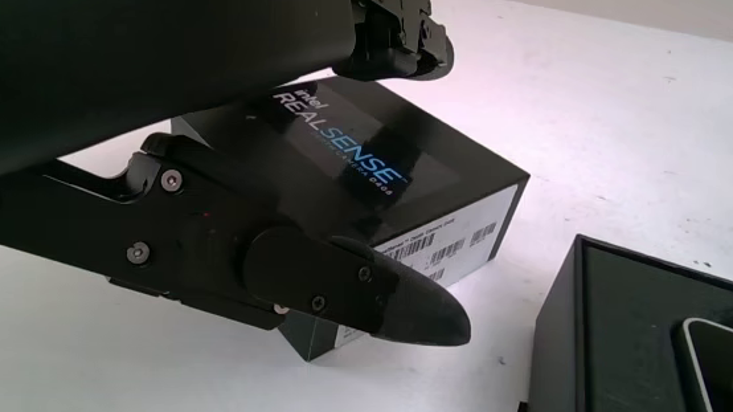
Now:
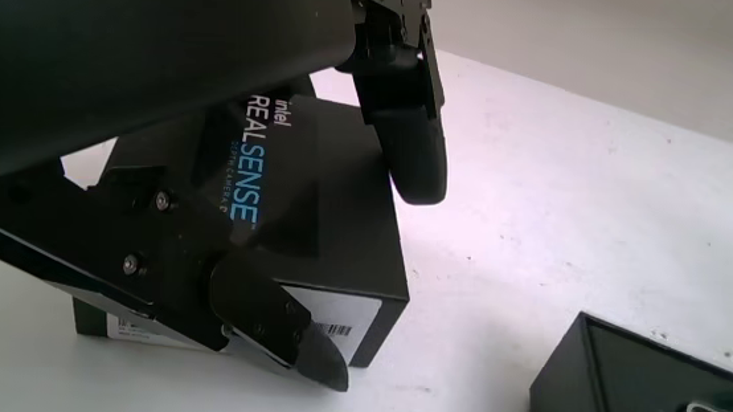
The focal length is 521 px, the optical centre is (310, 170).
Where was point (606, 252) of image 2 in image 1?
[649, 183]
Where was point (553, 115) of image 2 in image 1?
[604, 48]
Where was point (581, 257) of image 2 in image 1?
[617, 190]
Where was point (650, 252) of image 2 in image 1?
[704, 181]
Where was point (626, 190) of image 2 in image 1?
[683, 118]
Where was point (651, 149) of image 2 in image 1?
[724, 72]
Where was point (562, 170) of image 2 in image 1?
[607, 103]
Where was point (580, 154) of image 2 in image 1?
[631, 85]
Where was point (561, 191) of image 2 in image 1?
[602, 125]
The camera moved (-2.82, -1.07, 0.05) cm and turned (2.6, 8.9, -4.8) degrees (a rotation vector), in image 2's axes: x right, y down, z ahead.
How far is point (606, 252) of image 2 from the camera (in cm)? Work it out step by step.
In image 1: (649, 183)
Lens distortion: small
Corrected for the turn = (649, 183) rotated by (-2.6, -8.9, 4.8) degrees = (542, 228)
Shift in x = 542 - 606 = -64 px
Pixels from centre = 542 - 310 = 232 px
Depth = (focal length · move right - pixels from centre · move ahead) / shift = (521 · (-2.82) - 232 · 0.05) / (-64) = (-1469.22 - 11.6) / (-64) = -1480.82 / (-64) = 23.1 cm
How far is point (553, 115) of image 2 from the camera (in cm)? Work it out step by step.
In image 1: (604, 48)
Lens distortion: small
Corrected for the turn = (604, 48) rotated by (-2.6, -8.9, 4.8) degrees = (511, 100)
Shift in x = 511 - 553 = -42 px
Pixels from centre = 511 - 310 = 201 px
Depth = (focal length · move right - pixels from centre · move ahead) / shift = (521 · (-2.82) - 201 · 0.05) / (-42) = (-1469.22 - 10.05) / (-42) = -1479.27 / (-42) = 35.2 cm
